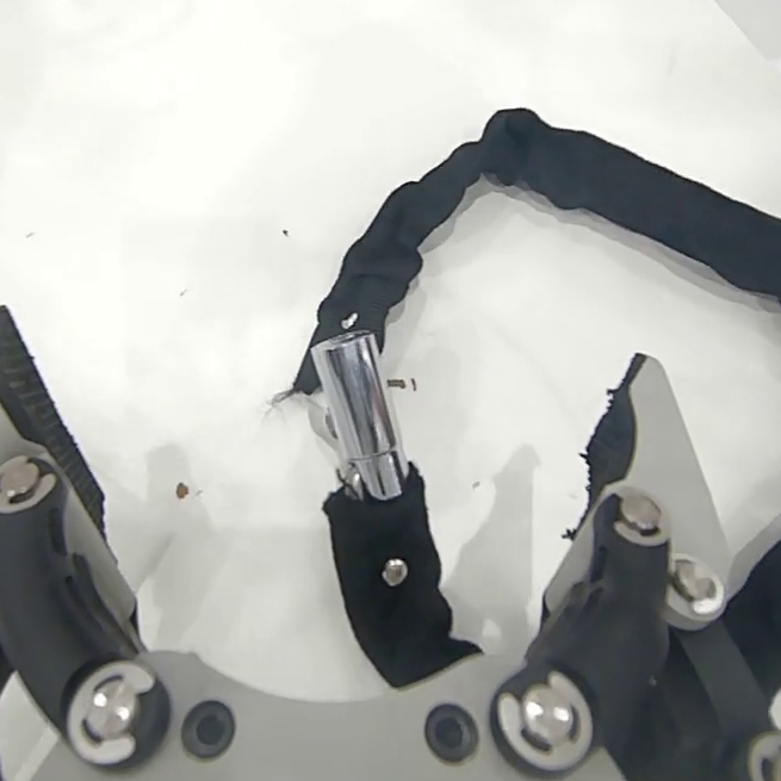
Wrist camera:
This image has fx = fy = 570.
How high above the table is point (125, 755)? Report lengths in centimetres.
13.2 centimeters

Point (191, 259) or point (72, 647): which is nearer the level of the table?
point (191, 259)

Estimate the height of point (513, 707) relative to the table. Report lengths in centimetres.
12.6 centimeters

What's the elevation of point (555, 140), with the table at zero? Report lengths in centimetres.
2.3 centimeters

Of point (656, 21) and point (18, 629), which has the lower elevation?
point (656, 21)

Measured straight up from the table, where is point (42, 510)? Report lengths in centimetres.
11.5 centimeters

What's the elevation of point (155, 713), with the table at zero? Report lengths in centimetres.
12.9 centimeters

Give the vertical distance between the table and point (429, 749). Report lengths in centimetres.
12.6 centimeters

